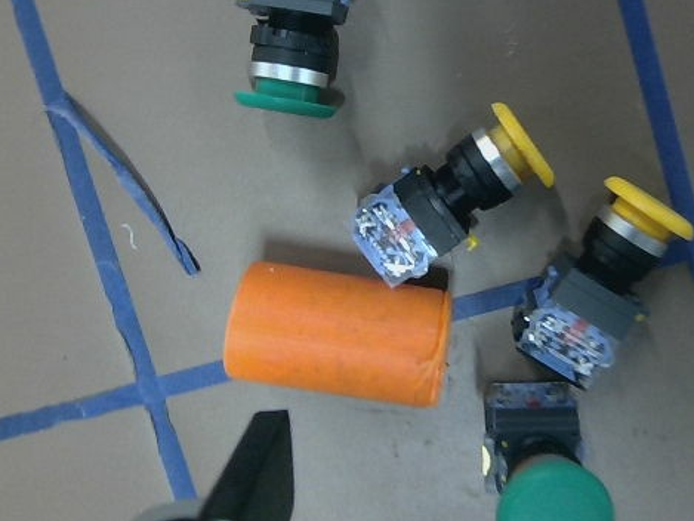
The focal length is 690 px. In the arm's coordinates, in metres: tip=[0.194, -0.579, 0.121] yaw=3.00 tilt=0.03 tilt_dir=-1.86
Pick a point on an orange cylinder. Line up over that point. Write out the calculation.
Orange cylinder: pixel (311, 329)
Where the gripper would land: (472, 286)
Gap right in the image ≈ -0.061 m
Gap up in the image ≈ -0.005 m
Image right, in the arm's axes = (cos(yaw), sin(yaw)) = (cos(3.00), sin(3.00)) = (-0.990, 0.141)
Image up, in the arm's axes = (-sin(yaw), cos(yaw)) = (-0.141, -0.990)
Move = gap right × image right + gap up × image up = -0.061 × (-0.990, 0.141) + (-0.005) × (-0.141, -0.990) = (0.061, -0.004) m
New position = tip + move = (0.194, -0.579) + (0.061, -0.004) = (0.255, -0.583) m
Distance to move = √(0.061² + (-0.004)²) = 0.061 m
Lined up before the move (within 0.02 m)? 0.061 ≥ 0.02, so no
